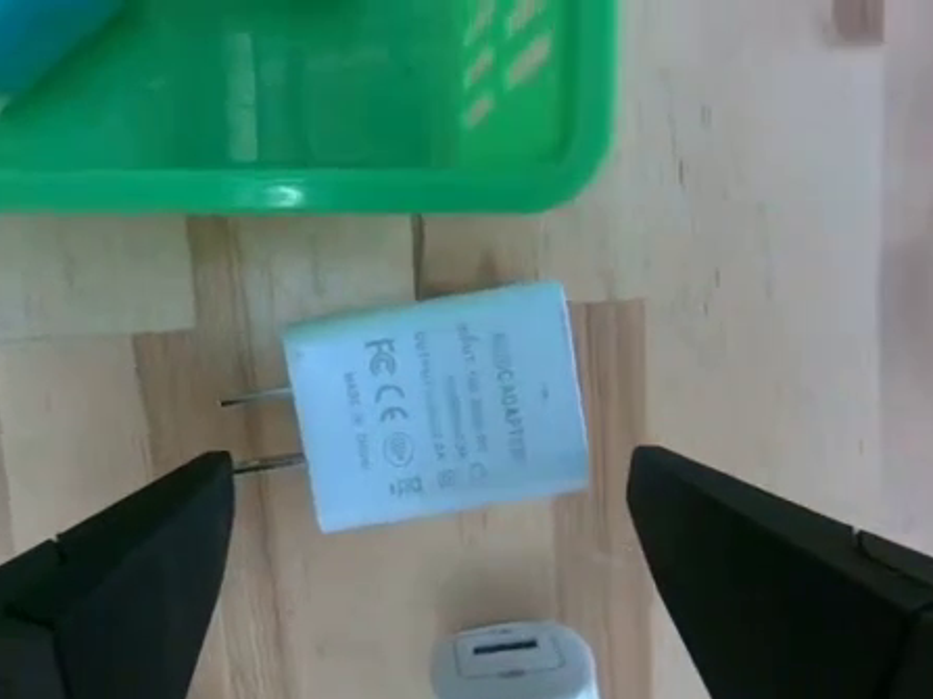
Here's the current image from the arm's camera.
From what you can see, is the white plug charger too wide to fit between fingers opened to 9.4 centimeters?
no

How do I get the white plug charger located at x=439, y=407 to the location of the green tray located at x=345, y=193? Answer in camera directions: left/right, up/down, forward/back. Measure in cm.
left: 1.3, up: 2.5, back: 3.5

